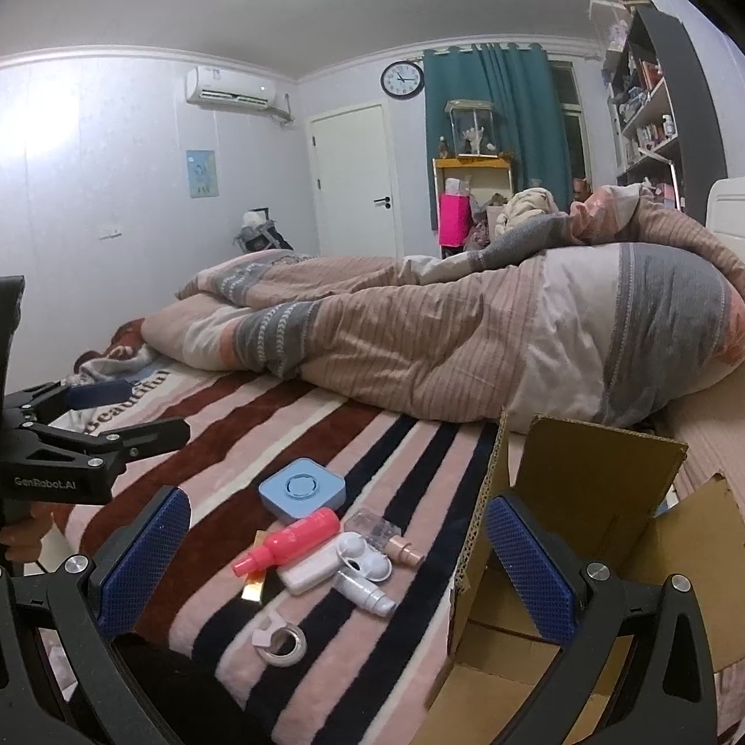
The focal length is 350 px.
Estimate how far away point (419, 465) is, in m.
0.45
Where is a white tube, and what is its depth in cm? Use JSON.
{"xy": [364, 593], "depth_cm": 27.3}
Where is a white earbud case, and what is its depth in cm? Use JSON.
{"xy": [364, 559], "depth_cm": 31.0}
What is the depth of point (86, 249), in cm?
167.0
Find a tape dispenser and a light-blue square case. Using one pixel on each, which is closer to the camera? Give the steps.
Tape dispenser: at (281, 636), depth ≈ 24.7 cm
Light-blue square case: at (302, 488), depth ≈ 39.6 cm
Depths: 24.7 < 39.6
Answer: tape dispenser
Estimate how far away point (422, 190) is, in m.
2.73
